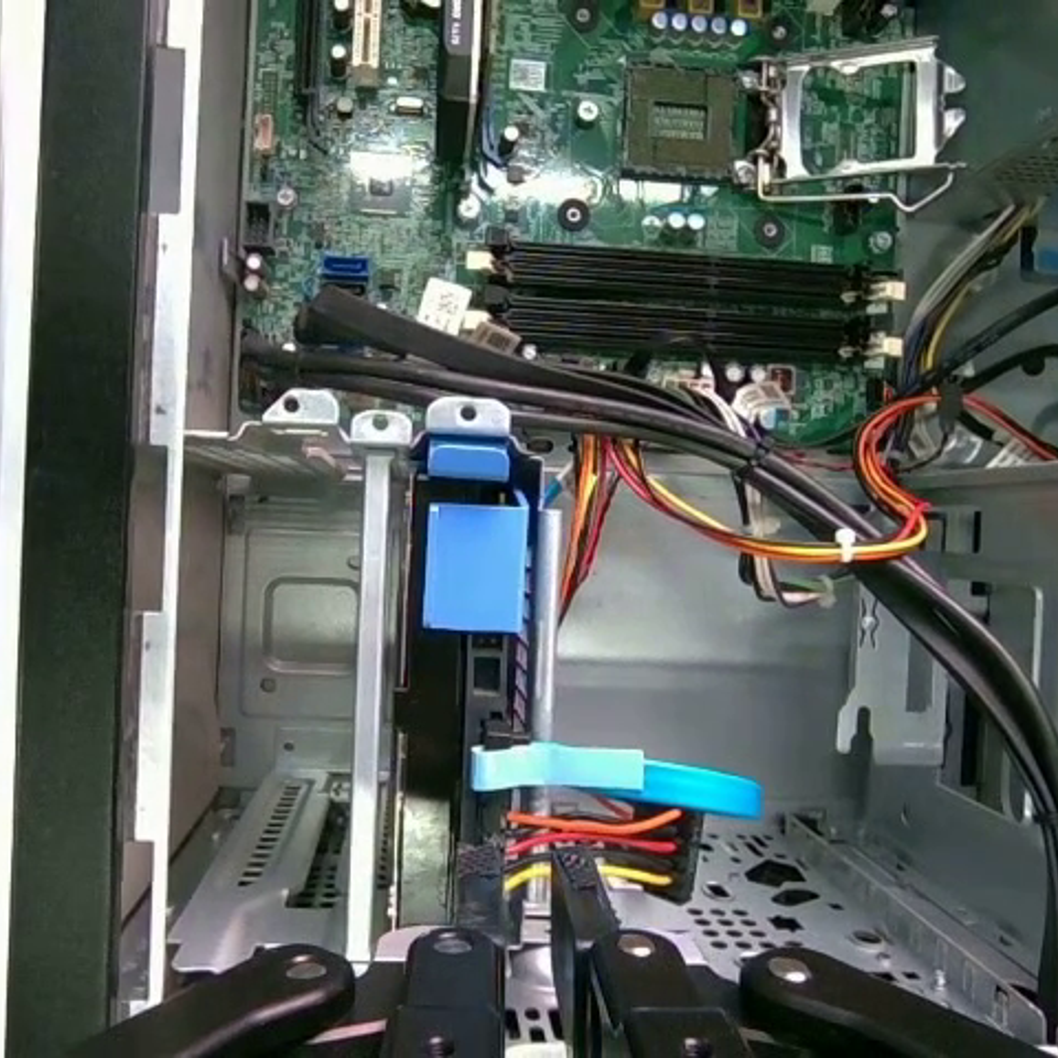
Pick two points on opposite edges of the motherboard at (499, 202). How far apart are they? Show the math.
True span ≈ 24.5 cm
Edges: (246, 188), (895, 224)
Span in pixels = √((895 - 246)² + (224 - 188)²) = 650 px
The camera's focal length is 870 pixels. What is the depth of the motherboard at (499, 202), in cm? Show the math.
Distance from the camera = focal length · true span / span in pixels = 870 · 24.5 / 650 = 32.8 cm
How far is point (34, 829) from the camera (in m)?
0.16
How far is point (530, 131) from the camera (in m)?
0.32
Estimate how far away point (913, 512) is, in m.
0.26
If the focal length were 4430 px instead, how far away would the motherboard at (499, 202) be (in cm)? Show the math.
Distance from the camera = focal length · true span / span in pixels = 4430 · 24.5 / 650 = 167.0 cm
